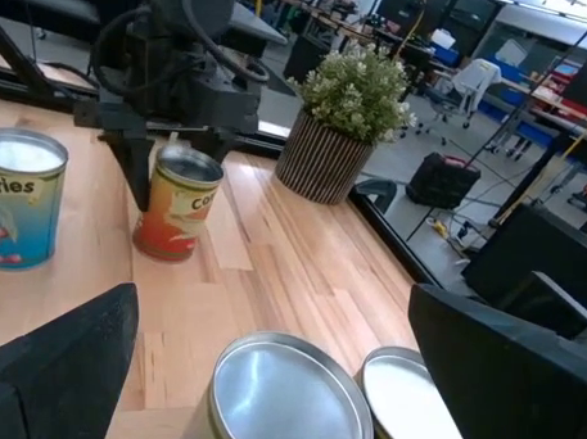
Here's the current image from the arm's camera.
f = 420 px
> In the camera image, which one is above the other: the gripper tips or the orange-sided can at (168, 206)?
the orange-sided can at (168, 206)
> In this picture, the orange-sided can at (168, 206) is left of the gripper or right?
left
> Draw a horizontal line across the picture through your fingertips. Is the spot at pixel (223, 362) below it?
yes
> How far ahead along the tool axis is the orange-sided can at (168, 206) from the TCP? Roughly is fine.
~11 in
